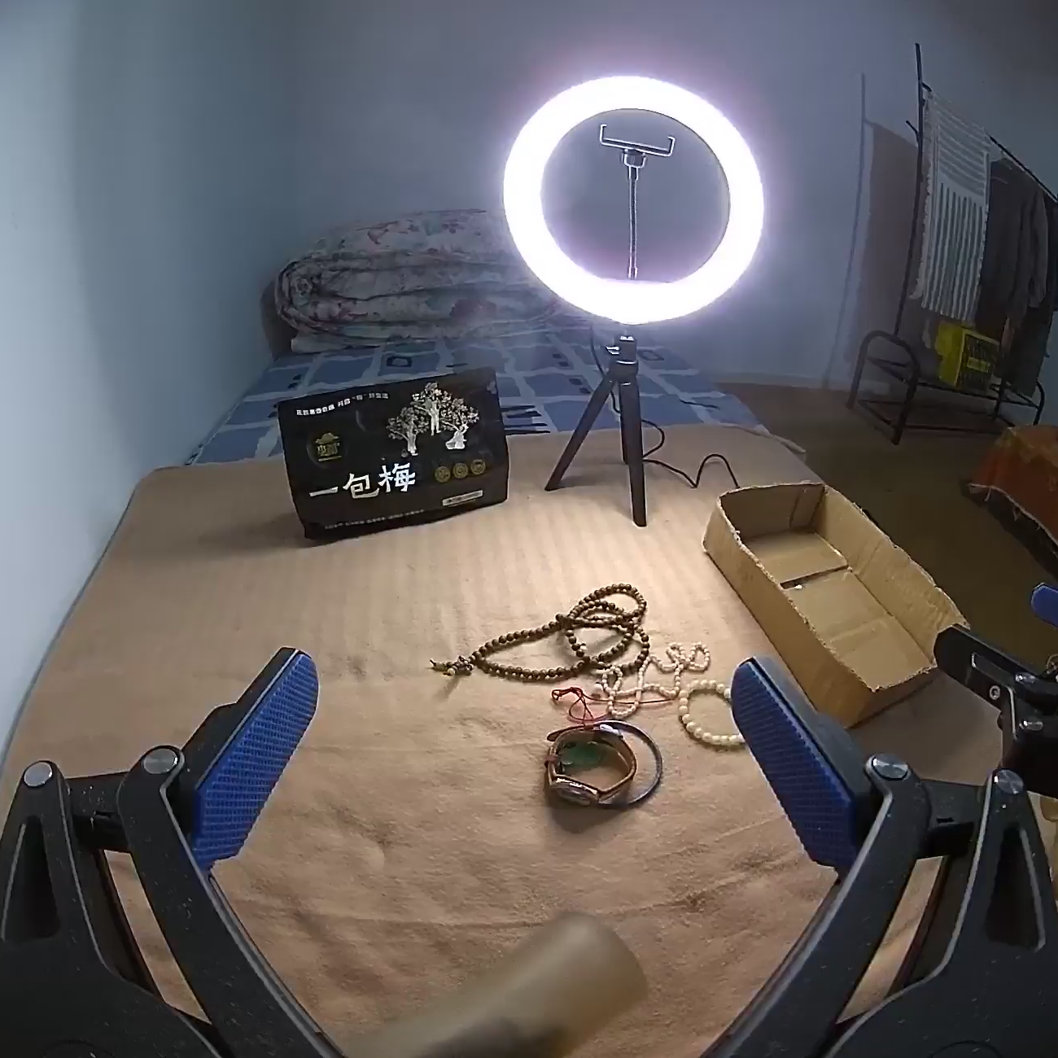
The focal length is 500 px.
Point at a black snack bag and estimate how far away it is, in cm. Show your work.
Location: (416, 449)
Edge pixels: (384, 382), (407, 519)
Apparent size = √((407 − 384)² + (519 − 382)²) = 139 px
Physical size ≈ 14.7 cm
Depth = focal length × physical size ÷ apparent size = 500 × 14.7 ÷ 139 = 52.9 cm
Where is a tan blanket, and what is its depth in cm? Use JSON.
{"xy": [406, 850], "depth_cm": 25.7}
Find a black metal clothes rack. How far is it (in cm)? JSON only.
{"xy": [913, 369], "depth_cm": 138.5}
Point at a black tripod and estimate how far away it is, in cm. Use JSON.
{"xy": [619, 380], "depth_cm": 52.6}
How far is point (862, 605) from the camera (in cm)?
42.0
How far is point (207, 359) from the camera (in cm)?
78.3
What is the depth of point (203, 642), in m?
0.38
